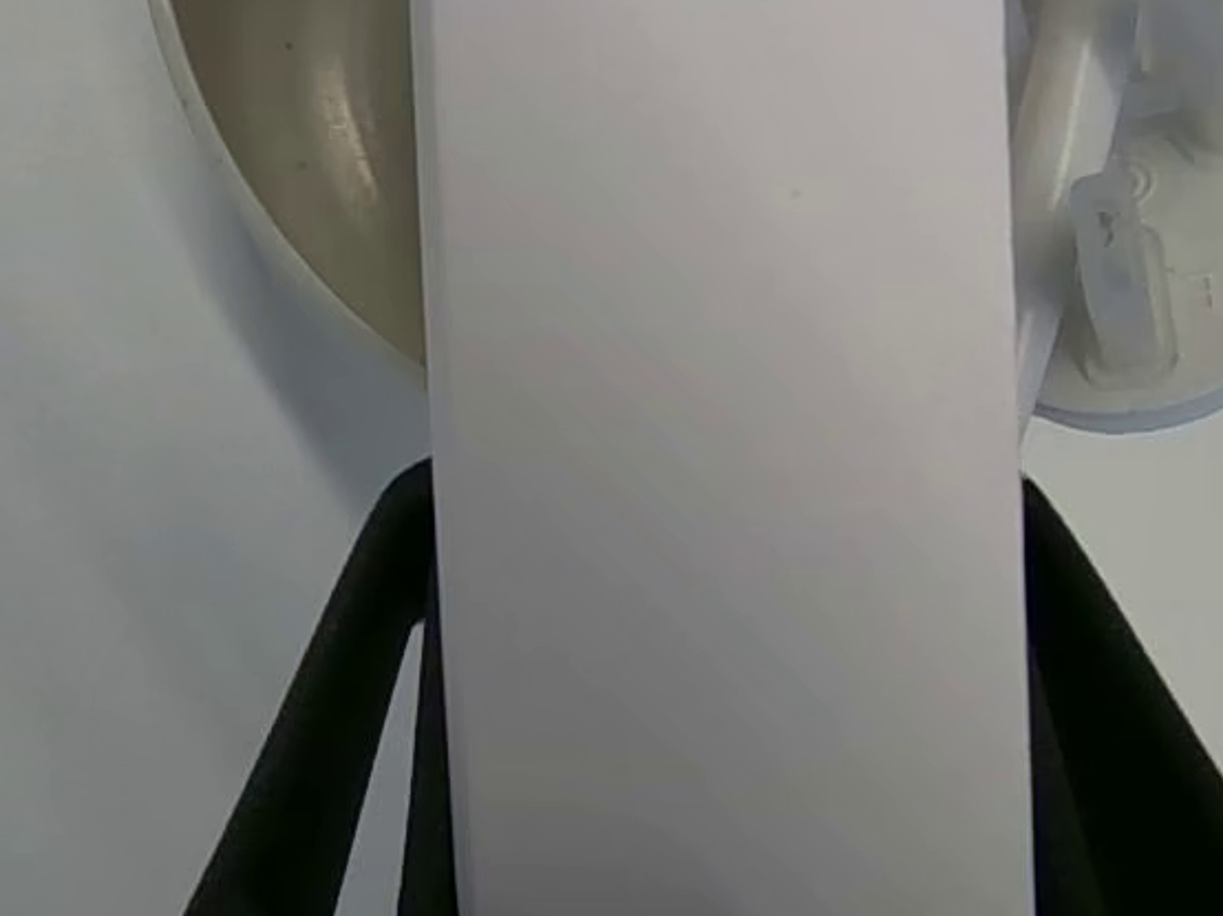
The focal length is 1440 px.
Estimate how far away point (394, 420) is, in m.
0.20
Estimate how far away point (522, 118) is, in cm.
7.9
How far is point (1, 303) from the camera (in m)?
0.19
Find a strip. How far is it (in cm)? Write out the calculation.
Location: (725, 305)
Endpoints: (437, 544), (1017, 522)
Size in the image = sqrt((1017 - 437)**2 + (544 - 522)**2) = 580 px
Actual size ~ 3.2 cm
Depth = focal length * actual size / size in the image = 1440 * 3.2 / 580 = 7.9 cm
